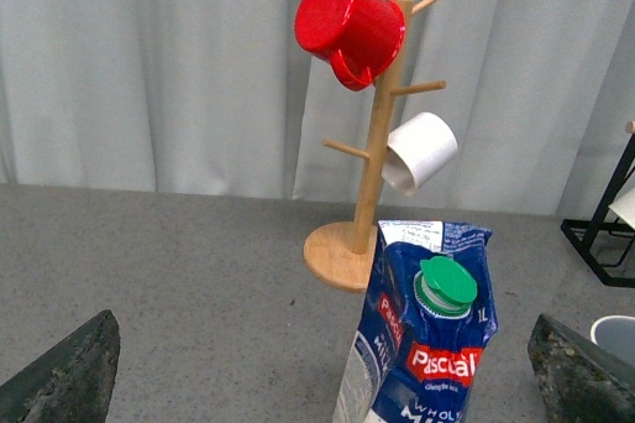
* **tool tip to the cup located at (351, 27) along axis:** 34cm.
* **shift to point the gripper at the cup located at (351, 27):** 5cm to the right / 2cm up.
